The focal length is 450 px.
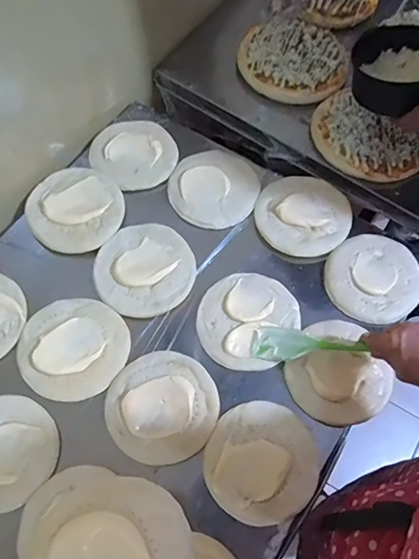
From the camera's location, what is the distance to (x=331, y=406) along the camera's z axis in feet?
1.966

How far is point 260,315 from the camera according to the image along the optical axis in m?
0.659

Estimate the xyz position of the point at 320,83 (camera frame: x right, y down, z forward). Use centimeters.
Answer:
(20.3, -35.4, 85.3)

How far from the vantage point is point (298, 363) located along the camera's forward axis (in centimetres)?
61.7

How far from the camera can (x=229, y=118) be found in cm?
87.1

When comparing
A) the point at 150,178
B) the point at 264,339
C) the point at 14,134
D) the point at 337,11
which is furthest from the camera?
the point at 337,11

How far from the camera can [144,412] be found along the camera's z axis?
0.593m

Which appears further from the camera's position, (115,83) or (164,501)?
(115,83)

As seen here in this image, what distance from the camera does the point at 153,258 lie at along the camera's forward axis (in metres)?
0.716

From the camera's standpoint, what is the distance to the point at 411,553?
0.296 meters

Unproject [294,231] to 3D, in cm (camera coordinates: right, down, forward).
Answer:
(13.4, -7.5, 72.5)

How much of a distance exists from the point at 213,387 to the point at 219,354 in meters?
0.051

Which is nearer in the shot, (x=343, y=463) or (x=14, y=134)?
(x=14, y=134)

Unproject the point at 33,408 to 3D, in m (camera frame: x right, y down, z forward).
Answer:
(-0.238, 0.176, 0.616)

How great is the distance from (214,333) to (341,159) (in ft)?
1.219

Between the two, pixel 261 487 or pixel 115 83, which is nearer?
pixel 261 487

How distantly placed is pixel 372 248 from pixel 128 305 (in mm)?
387

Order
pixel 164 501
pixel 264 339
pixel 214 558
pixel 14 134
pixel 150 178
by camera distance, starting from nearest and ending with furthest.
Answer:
pixel 164 501
pixel 214 558
pixel 264 339
pixel 14 134
pixel 150 178

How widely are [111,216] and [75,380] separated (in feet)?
0.879

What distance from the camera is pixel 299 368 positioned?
24.24 inches

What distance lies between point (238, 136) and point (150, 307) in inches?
15.04

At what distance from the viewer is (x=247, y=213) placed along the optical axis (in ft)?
2.453

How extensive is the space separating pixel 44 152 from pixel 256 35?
0.459m
